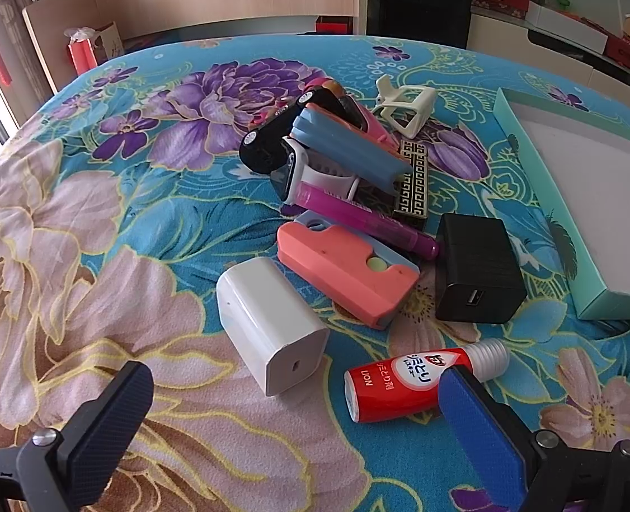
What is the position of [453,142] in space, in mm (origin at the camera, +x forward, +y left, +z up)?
(262, -117, 95)

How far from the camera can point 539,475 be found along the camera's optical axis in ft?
0.168

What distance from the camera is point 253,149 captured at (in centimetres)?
21.0

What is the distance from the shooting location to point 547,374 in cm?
13.9

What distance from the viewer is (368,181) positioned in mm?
178

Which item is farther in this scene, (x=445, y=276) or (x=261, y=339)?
(x=445, y=276)

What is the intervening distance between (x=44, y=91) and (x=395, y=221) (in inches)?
62.62

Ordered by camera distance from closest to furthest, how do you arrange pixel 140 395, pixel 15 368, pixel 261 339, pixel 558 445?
pixel 558 445
pixel 140 395
pixel 261 339
pixel 15 368

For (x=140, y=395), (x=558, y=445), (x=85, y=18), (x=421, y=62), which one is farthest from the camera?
(x=85, y=18)

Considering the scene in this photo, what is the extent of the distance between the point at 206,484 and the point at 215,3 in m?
1.614

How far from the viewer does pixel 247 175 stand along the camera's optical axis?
22.9 cm

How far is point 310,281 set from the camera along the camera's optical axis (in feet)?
0.549

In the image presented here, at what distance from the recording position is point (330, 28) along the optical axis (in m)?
1.241

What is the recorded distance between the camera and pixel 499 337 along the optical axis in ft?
0.507

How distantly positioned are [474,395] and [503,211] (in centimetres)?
16.4

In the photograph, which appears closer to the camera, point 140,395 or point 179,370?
point 140,395

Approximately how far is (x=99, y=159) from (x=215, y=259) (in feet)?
0.565

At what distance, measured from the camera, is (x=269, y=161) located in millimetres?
221

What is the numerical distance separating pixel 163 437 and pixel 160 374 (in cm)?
3.1

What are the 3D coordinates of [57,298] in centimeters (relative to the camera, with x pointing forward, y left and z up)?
(16.9, 16.0, -2.6)

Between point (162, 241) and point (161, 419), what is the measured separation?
4.07 inches

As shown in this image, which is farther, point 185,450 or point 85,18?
point 85,18

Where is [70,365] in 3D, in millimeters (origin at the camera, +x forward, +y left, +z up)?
(145, 132, -59)
